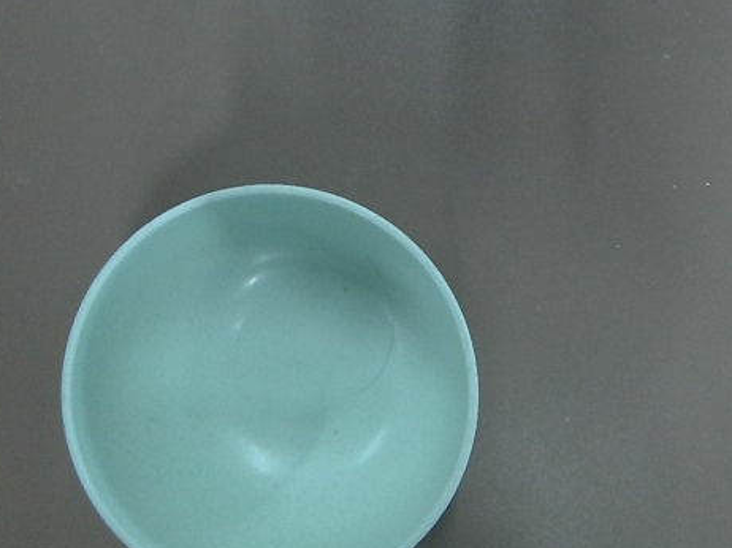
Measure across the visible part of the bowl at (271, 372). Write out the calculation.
Real span ≈ 13.3 cm
Opposite edges: (62, 382), (476, 382)
Span in the image = 476 − 62 = 414 px
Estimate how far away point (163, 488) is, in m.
0.26
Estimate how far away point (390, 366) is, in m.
0.29
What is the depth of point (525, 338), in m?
0.29
